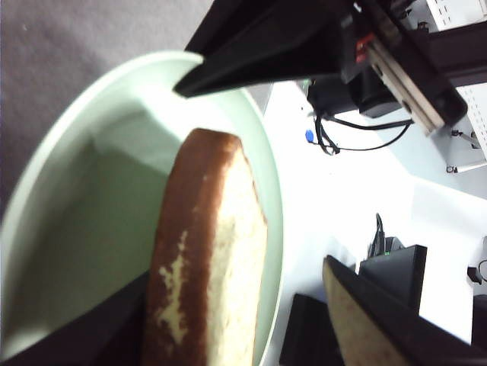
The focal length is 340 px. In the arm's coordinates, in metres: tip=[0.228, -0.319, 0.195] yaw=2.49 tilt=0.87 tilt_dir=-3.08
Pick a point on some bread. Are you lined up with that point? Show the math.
Bread: pixel (206, 252)
Going straight down, the gripper lands at: (251, 266)
Error right in the picture ≈ -0.037 m
Error up in the picture ≈ 0.006 m
Picture right, in the arm's axes = (cos(yaw), sin(yaw)) = (cos(2.49), sin(2.49)) = (-0.795, 0.606)
Picture up, in the arm's axes = (-sin(yaw), cos(yaw)) = (-0.606, -0.795)
Move = error right · picture right + error up · picture up = -0.037 · (-0.795, 0.606) + 0.006 · (-0.606, -0.795) = (0.026, -0.027) m
Target = tip + move = (0.228, -0.319) + (0.026, -0.027) = (0.254, -0.346) m
Distance to move = √(0.026² + (-0.027)²) = 0.037 m
Lined up (within 0.02 m)? 0.037 ≥ 0.02, so no
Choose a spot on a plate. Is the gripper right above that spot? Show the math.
Plate: pixel (92, 221)
Going straight down, the gripper lands at: (251, 266)
Error right in the picture ≈ -0.038 m
Error up in the picture ≈ 0.016 m
Picture right, in the arm's axes = (cos(yaw), sin(yaw)) = (cos(2.49), sin(2.49)) = (-0.795, 0.606)
Picture up, in the arm's axes = (-sin(yaw), cos(yaw)) = (-0.606, -0.795)
Move = error right · picture right + error up · picture up = -0.038 · (-0.795, 0.606) + 0.016 · (-0.606, -0.795) = (0.021, -0.036) m
Target = tip + move = (0.228, -0.319) + (0.021, -0.036) = (0.249, -0.355) m
Distance to move = √(0.021² + (-0.036)²) = 0.042 m
Lined up (within 0.02 m)? 0.042 ≥ 0.02, so no
